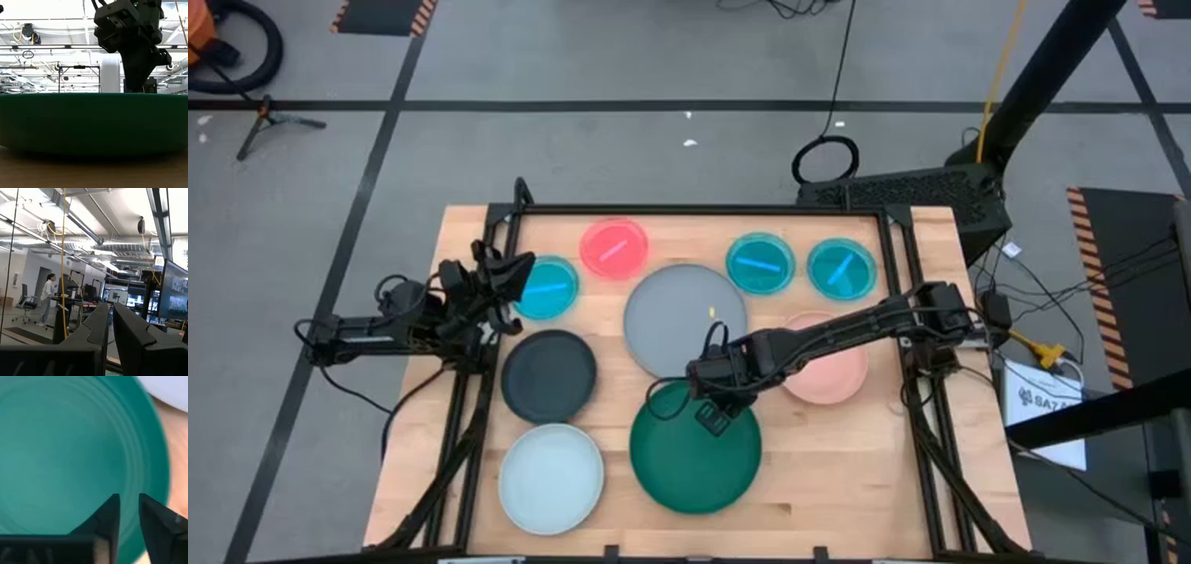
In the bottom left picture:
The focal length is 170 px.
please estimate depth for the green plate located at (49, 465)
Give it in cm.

around 17.9 cm

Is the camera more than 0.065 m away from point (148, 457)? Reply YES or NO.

YES

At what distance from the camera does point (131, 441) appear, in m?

around 0.156 m

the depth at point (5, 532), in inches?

around 7.5 in

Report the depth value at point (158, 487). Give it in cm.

around 14.8 cm

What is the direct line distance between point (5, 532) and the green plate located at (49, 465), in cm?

around 8.7 cm

